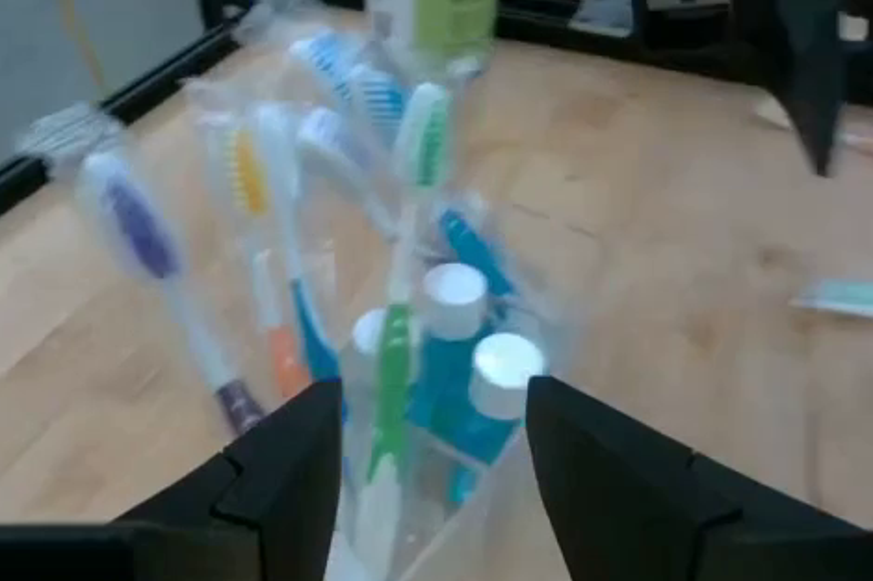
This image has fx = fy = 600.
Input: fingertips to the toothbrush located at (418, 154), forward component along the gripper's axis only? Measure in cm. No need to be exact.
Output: 8
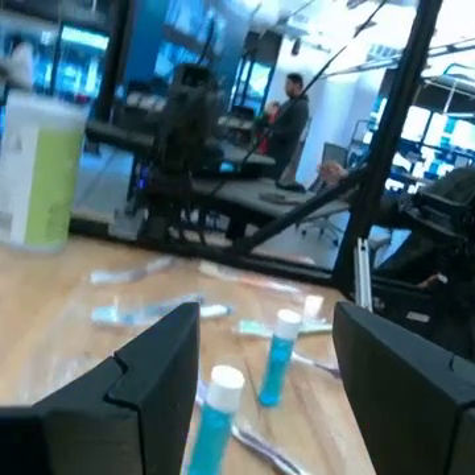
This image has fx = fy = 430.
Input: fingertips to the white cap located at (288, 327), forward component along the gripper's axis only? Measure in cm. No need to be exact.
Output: 25
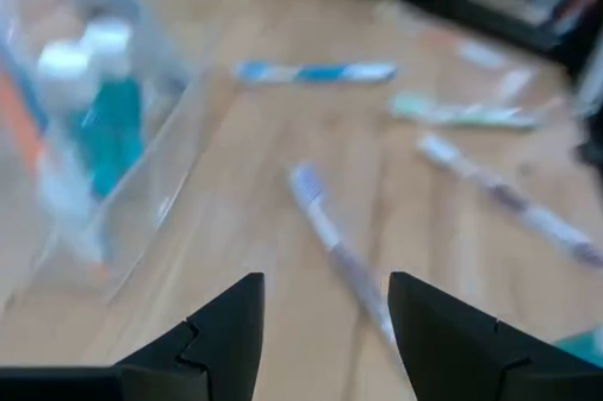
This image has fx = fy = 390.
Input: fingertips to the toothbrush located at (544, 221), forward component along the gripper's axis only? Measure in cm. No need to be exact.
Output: 22
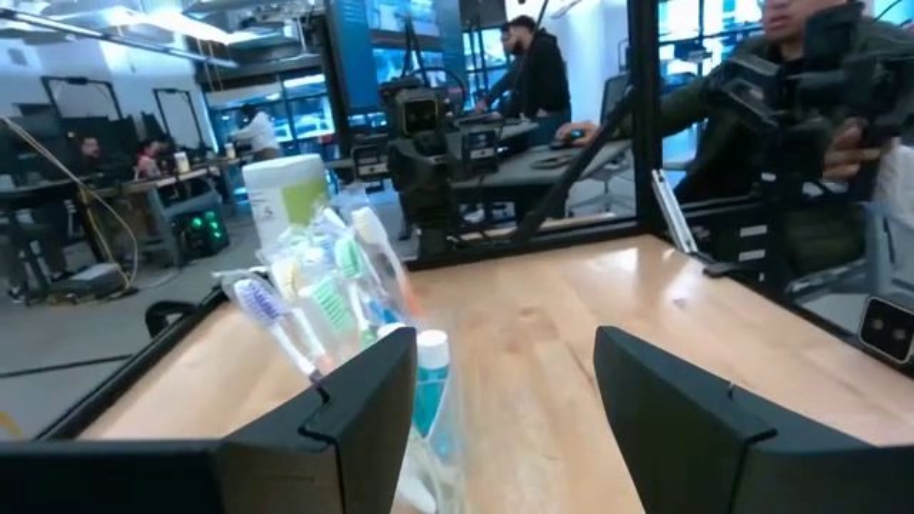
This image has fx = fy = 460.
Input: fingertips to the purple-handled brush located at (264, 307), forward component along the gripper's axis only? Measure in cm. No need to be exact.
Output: 13
